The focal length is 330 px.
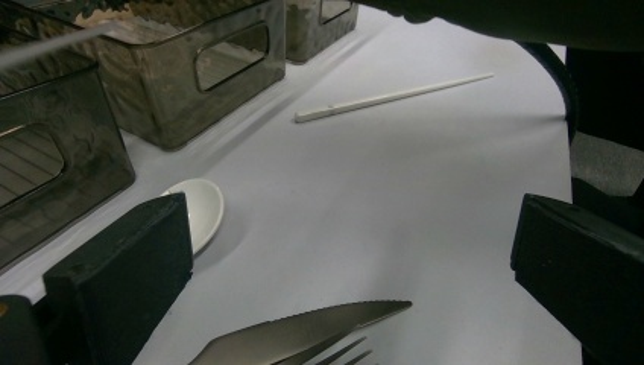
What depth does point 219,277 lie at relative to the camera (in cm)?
17.0

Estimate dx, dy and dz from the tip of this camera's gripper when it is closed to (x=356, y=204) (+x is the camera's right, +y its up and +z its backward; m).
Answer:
(0.013, -0.007, -0.102)

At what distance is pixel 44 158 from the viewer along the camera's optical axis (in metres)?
0.215

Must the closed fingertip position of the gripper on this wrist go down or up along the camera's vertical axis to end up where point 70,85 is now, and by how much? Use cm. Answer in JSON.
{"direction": "up", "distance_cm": 5.3}

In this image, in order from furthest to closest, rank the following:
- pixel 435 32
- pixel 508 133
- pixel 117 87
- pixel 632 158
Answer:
pixel 632 158, pixel 435 32, pixel 508 133, pixel 117 87

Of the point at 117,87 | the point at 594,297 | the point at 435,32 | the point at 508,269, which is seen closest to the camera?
the point at 594,297

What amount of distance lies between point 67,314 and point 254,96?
0.263 m

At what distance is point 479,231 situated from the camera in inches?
8.18

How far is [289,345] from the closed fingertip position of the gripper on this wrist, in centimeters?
7.8

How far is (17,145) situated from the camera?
22.4cm

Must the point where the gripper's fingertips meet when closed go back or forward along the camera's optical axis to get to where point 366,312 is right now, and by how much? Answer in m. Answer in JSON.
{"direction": "forward", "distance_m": 0.050}

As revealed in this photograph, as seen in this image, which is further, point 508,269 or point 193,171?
point 193,171

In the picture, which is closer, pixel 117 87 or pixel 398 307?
pixel 398 307

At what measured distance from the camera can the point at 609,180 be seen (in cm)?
118.2

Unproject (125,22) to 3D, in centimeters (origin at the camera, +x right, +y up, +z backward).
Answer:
(-23.8, 19.4, -39.5)

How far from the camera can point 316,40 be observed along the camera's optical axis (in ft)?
1.168

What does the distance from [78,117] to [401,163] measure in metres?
0.202

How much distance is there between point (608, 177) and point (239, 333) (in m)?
1.501

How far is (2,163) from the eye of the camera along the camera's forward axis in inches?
8.29

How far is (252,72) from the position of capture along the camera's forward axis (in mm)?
276

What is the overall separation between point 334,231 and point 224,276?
0.067 m

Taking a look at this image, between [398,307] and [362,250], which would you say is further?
[362,250]

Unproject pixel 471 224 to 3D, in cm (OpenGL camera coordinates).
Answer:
(9.6, -2.7, -21.2)

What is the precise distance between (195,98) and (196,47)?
0.111 feet

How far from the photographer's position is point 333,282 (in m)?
0.175

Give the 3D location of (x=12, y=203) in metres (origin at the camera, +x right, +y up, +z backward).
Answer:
(-0.145, -0.009, -0.153)

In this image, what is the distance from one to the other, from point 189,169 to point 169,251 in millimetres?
160
